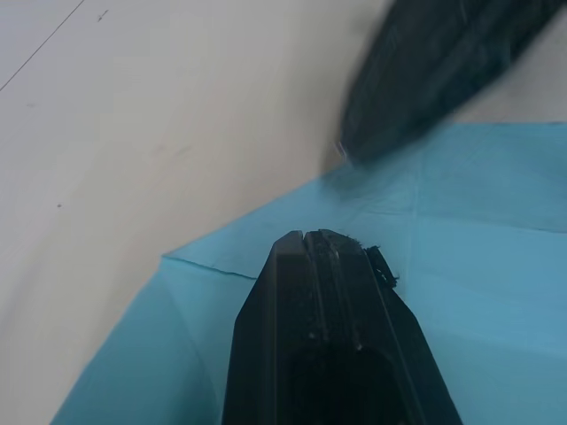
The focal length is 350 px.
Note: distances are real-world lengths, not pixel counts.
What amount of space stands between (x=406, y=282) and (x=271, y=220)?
42 millimetres

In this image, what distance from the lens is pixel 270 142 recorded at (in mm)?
121

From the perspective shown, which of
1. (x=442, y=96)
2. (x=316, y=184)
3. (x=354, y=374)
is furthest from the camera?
(x=316, y=184)

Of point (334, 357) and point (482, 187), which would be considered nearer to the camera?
point (334, 357)

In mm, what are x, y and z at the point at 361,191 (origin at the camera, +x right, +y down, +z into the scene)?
(23, -6, 104)

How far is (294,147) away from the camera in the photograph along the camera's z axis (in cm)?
11.8

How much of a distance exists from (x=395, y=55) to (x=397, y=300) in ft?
0.173

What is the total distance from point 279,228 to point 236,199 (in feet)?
0.060

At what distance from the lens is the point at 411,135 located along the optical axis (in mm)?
82

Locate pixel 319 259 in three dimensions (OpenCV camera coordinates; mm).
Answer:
(7, 10, 70)

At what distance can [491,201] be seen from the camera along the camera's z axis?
9.1cm

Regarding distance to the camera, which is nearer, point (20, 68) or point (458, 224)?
point (458, 224)

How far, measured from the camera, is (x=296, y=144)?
11.8 cm

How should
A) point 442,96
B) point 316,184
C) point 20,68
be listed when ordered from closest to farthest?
point 442,96, point 316,184, point 20,68

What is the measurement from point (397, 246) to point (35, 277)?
116 mm

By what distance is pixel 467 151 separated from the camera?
98mm

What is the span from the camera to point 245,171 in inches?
4.62

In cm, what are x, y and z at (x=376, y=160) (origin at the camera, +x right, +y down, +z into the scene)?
(2.3, -1.3, 8.7)

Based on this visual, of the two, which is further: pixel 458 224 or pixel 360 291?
pixel 458 224

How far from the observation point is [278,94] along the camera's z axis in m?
0.131

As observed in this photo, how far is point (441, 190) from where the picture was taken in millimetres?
96

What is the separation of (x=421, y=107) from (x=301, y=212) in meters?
0.045

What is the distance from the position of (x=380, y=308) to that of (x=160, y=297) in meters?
0.063
